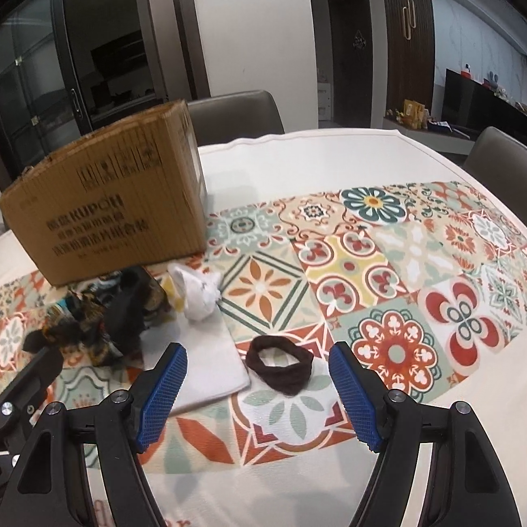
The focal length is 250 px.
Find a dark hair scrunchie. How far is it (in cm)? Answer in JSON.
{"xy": [290, 379], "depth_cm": 16.1}
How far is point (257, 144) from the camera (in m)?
0.49
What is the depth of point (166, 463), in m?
0.14
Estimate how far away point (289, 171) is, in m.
0.39
